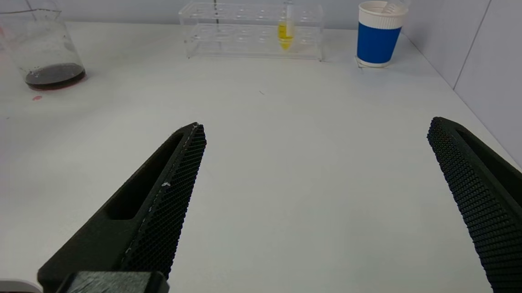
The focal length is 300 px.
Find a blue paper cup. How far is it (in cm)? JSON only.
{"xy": [379, 24], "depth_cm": 45.3}
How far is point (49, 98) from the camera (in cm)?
39.5
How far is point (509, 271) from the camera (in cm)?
7.7
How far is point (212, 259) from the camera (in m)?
0.226
